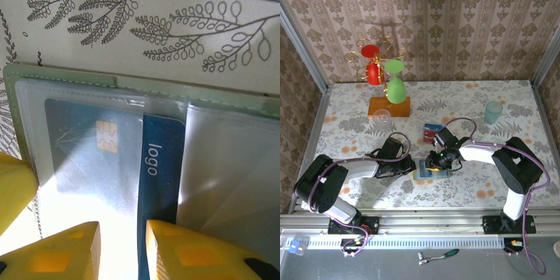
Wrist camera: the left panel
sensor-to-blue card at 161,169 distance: 8.4 cm
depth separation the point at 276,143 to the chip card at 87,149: 3.4 cm
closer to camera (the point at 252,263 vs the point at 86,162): the point at 252,263
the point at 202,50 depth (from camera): 6.8 cm
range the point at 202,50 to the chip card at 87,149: 5.6 cm
